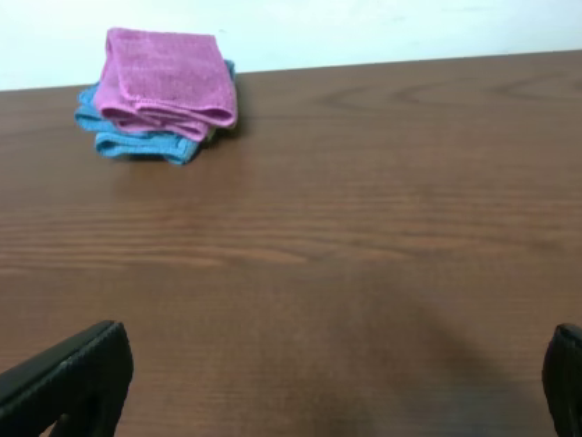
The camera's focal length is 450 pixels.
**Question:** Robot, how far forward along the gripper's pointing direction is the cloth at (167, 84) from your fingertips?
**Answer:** 339 millimetres.

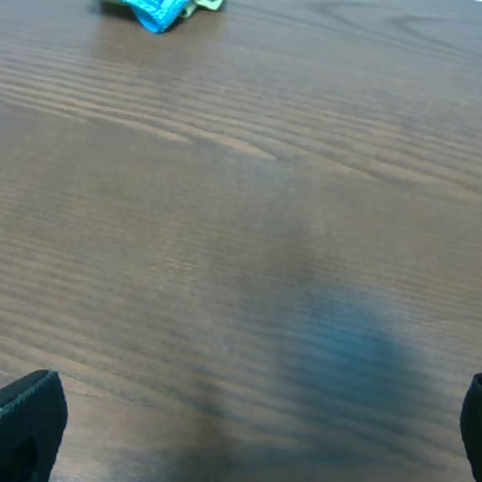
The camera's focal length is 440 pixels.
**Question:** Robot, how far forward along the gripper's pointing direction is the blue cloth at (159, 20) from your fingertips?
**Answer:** 349 millimetres.

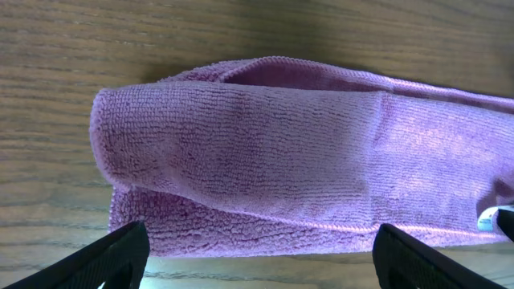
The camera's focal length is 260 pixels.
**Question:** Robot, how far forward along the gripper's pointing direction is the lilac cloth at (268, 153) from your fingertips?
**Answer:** 45 millimetres.

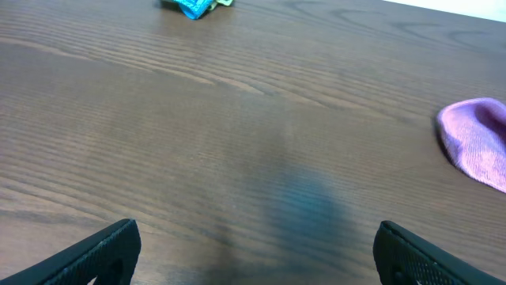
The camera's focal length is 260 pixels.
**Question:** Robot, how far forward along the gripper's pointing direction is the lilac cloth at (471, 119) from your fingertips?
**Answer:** 222 millimetres.

